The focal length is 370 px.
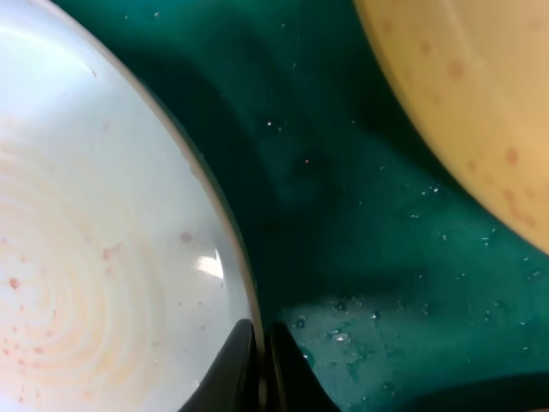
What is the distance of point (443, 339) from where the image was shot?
0.335 ft

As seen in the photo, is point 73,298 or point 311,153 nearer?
point 311,153

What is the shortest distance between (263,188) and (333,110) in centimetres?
2.7

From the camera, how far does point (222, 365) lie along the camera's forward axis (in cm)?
6.8

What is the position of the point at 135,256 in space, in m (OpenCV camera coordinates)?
(-0.042, 0.015, 0.109)

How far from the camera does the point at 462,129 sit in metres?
0.084

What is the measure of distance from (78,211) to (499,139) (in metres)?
0.112

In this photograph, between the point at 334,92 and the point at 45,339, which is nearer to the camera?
the point at 334,92

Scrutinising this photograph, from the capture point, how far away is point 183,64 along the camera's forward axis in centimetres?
9.4

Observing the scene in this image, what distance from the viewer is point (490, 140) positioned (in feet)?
0.276

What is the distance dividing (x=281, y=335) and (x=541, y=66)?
0.079 meters

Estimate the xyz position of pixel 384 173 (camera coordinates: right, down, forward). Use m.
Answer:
(0.027, -0.008, 0.093)

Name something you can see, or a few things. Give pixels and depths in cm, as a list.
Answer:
- speckled yellow-green plate (515, 103): 8.1 cm
- wet tray floor (355, 229): 9.8 cm
- smeared plate (46, 229): 11.2 cm

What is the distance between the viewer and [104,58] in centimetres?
9.6

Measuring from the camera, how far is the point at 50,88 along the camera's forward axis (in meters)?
0.100

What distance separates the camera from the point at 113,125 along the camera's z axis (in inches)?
3.91

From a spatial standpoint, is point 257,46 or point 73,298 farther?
point 73,298

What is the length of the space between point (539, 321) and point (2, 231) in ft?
0.519
